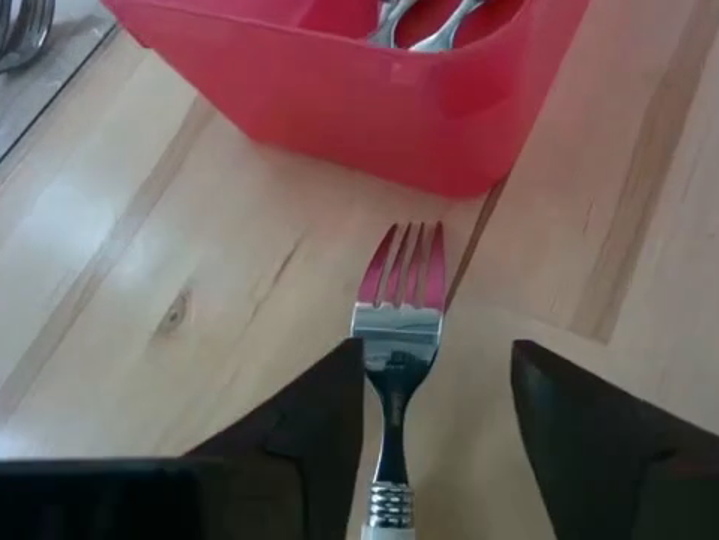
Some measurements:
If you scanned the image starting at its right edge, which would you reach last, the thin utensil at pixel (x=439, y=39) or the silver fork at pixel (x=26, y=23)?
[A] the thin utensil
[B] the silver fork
B

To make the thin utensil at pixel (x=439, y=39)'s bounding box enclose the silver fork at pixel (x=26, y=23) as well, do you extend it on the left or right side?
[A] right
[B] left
B

